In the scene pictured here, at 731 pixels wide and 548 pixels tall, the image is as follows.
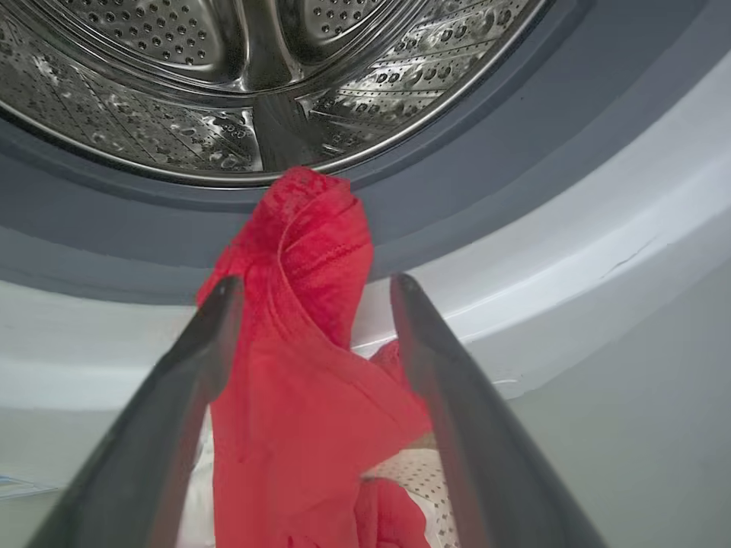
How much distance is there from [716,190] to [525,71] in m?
0.117

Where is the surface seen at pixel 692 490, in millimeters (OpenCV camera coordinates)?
(405, 269, 493)

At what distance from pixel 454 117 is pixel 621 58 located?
9.1cm

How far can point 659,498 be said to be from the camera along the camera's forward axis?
48.1cm

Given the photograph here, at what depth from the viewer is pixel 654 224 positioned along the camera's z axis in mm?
227

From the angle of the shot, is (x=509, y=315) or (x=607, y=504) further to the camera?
(x=607, y=504)

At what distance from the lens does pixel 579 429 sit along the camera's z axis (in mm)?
520

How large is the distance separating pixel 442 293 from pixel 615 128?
127mm

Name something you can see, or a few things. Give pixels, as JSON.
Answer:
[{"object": "steel drum", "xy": [204, 77]}, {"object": "garment", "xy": [302, 365]}]

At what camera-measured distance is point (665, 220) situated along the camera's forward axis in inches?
8.82

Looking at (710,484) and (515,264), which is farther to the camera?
(710,484)

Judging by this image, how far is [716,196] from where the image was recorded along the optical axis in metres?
0.208

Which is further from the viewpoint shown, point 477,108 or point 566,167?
point 477,108

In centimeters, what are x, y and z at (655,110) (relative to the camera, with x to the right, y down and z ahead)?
(12.1, -6.9, 16.4)

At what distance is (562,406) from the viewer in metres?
0.535

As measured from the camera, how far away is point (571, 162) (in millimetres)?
180

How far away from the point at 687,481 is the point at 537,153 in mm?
551

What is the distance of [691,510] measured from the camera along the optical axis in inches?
18.83
